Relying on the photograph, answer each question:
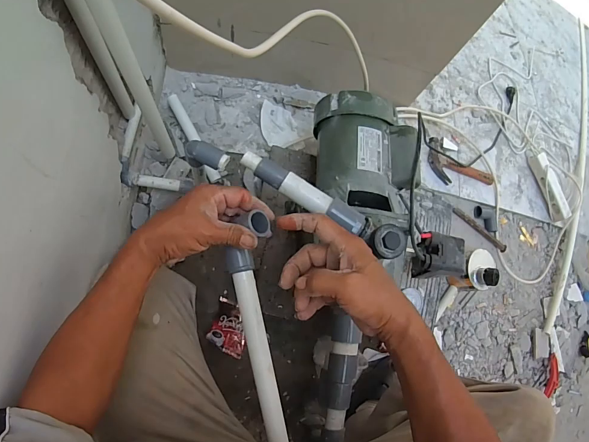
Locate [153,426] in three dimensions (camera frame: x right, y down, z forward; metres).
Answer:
(-0.182, 0.273, 0.413)

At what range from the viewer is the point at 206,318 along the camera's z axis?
0.730 m

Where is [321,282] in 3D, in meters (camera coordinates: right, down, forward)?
(0.026, 0.058, 0.347)

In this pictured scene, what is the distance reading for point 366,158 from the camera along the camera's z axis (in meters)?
0.589

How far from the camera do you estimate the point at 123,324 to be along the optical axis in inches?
13.55

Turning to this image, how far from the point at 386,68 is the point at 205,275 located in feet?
2.032

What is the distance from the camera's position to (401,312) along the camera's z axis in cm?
34.3

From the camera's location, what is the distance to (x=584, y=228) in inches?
37.08

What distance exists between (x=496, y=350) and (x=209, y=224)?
82.2cm

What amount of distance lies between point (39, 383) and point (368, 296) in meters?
0.332

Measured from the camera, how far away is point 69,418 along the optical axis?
266 mm

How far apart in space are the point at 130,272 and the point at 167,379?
0.185 meters

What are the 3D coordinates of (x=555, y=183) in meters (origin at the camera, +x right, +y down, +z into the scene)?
(0.771, -0.126, 0.884)

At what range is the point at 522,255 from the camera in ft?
2.953

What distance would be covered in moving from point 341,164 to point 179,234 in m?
0.308

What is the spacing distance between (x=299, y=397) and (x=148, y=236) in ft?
1.731

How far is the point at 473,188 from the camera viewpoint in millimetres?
902

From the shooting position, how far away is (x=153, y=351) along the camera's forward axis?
0.465m
